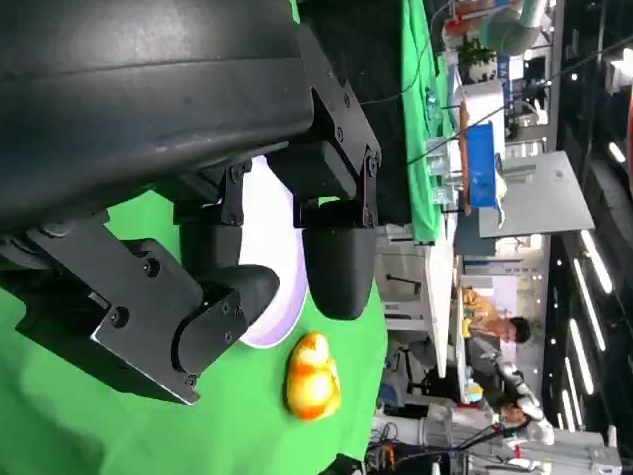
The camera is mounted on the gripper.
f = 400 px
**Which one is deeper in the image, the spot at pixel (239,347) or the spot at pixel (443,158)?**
The spot at pixel (443,158).

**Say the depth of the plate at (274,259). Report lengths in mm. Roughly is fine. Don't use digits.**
Four hundred forty-five millimetres.

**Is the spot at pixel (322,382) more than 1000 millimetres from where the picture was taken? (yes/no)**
No.

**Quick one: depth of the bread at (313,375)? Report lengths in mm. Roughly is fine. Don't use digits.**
Four hundred fifty-six millimetres.

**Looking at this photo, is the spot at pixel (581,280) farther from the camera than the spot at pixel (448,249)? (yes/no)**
Yes.

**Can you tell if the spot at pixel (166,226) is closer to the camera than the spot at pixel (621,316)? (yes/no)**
Yes.

